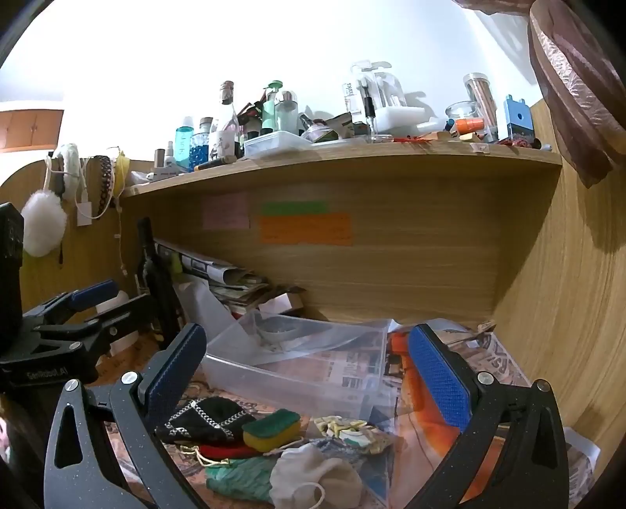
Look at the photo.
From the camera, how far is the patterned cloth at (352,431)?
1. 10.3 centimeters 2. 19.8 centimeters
2
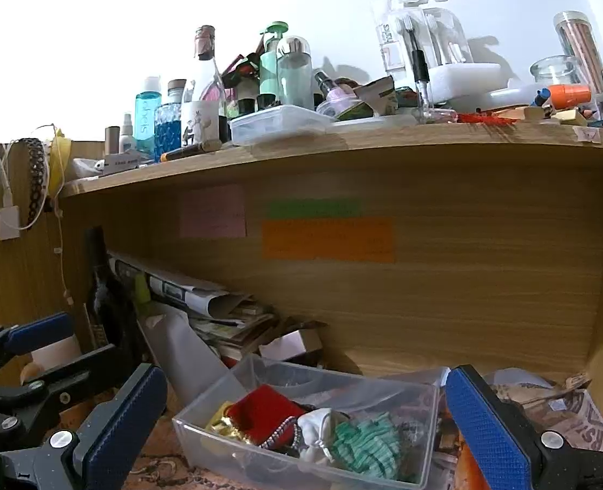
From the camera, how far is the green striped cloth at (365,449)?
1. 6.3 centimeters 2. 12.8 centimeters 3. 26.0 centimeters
3
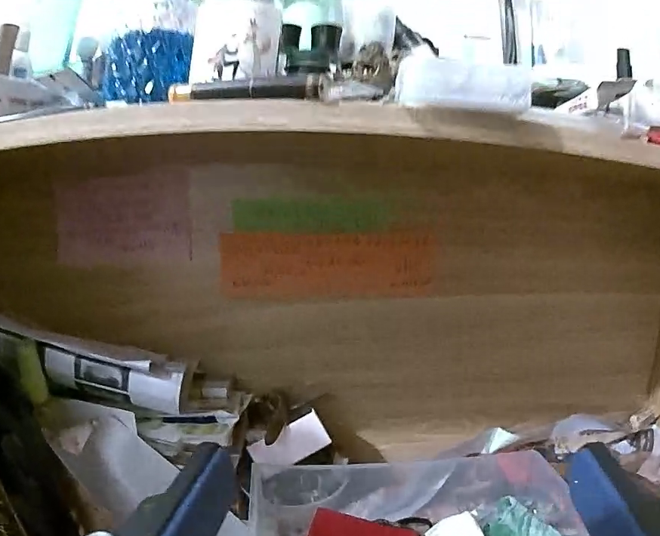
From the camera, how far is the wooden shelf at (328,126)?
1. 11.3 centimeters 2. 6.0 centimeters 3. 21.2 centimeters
3
